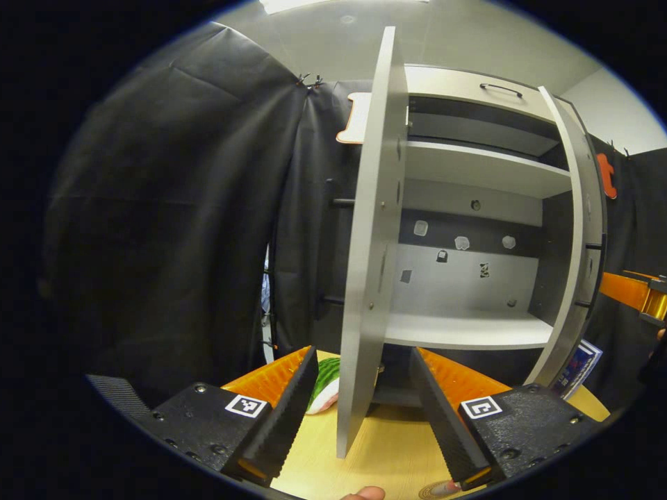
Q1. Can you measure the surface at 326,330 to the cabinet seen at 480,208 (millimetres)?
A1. 750 mm

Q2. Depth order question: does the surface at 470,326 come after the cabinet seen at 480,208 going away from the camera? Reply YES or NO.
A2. NO

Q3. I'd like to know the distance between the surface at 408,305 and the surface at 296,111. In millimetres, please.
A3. 925 mm

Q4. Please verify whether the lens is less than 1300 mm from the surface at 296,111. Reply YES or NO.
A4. YES

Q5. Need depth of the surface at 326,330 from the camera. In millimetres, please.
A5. 837 mm

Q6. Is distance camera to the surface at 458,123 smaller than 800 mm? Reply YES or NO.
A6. YES

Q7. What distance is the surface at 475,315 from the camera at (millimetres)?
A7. 499 mm

